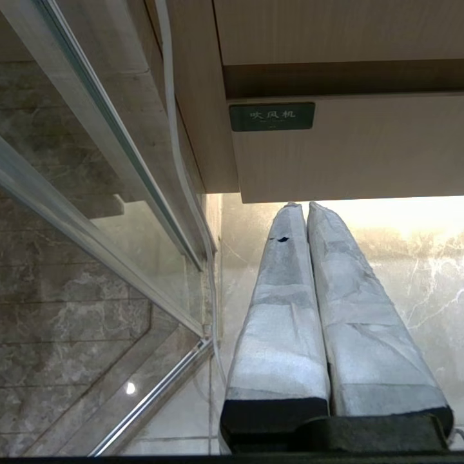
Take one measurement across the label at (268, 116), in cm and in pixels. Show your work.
Real span ≈ 9.5 cm
Endpoints: (230, 118), (314, 115)
Span in the image = √((314 − 230)² + (118 − 115)²) = 84 px
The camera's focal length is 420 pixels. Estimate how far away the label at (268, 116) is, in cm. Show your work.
Depth = focal length × real span / span in the image = 420 × 9.5 / 84 = 47.5 cm
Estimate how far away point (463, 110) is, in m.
0.47
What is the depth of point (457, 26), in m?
0.36
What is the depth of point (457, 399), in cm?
68.7
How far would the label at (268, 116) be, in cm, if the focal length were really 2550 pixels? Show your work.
Depth = focal length × real span / span in the image = 2550 × 9.5 / 84 = 288.4 cm
